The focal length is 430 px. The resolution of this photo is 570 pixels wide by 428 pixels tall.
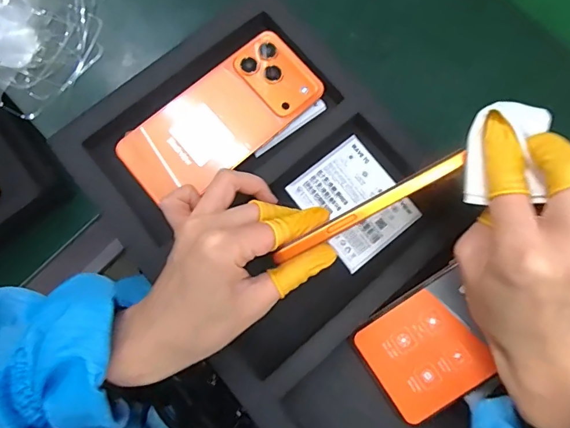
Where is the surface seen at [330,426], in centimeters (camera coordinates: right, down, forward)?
(3.1, 14.6, 32.1)

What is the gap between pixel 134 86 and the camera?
328 millimetres

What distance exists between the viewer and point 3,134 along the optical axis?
489 millimetres

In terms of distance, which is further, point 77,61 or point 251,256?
point 77,61

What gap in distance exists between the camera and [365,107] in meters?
0.33

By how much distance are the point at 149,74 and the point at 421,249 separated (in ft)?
0.82

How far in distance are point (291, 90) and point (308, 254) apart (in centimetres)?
14.3

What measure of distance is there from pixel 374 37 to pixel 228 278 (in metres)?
0.26

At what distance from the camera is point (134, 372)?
25.8 cm

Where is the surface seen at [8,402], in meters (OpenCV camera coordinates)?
(-0.169, 0.113, 0.272)

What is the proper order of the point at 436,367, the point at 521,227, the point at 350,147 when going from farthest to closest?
the point at 350,147 → the point at 436,367 → the point at 521,227

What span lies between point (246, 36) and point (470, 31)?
0.765 ft

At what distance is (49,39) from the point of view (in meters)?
0.35

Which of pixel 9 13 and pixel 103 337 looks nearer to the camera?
pixel 103 337

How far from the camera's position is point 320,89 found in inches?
13.55

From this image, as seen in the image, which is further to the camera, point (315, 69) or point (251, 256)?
point (315, 69)

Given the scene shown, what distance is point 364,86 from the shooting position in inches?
13.51

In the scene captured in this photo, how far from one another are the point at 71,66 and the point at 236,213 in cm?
21.7

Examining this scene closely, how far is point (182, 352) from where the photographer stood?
10.24 inches

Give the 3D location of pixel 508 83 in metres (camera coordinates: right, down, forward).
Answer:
(0.228, -0.133, 0.429)

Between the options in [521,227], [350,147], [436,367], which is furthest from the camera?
[350,147]

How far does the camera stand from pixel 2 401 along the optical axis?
27.1cm
